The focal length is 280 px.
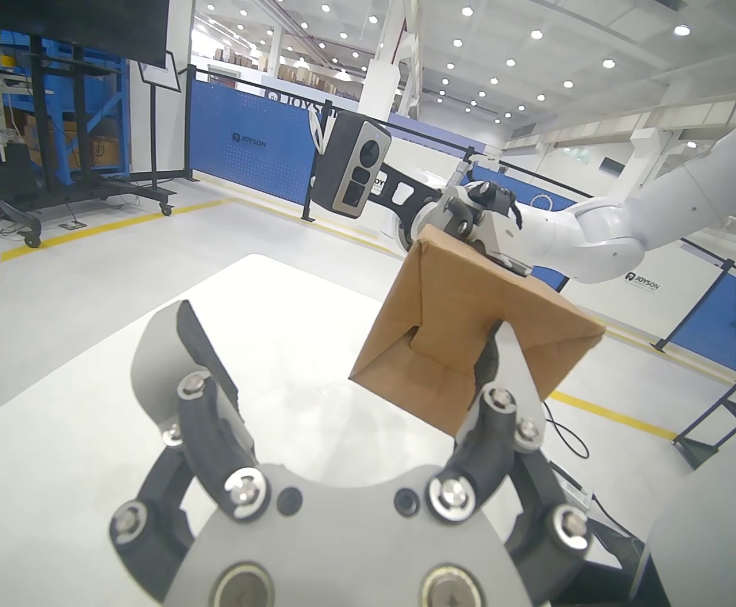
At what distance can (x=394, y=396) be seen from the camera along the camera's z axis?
0.458 feet

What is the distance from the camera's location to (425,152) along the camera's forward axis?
261.3 centimetres

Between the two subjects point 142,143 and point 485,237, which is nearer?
point 485,237

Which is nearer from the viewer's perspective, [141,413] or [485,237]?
[485,237]

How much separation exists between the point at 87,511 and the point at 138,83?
3.266 meters

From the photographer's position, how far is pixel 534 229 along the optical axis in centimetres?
30.3

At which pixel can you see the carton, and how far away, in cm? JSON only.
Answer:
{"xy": [477, 311], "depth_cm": 11.5}

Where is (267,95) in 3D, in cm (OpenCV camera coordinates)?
(-86.9, -218.0, 272.4)

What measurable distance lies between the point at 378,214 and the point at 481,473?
3132 millimetres

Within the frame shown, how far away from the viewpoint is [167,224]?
6.769 ft

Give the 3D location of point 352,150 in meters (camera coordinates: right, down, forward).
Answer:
(0.001, -0.107, 0.184)

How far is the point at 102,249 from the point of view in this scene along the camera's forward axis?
155.9 cm

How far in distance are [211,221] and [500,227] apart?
104.53 inches

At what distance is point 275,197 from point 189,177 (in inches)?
43.60

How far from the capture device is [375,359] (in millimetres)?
136

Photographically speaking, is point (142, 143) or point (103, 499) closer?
point (103, 499)

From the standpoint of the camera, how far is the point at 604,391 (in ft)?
5.982

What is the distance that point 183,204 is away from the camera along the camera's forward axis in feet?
8.199
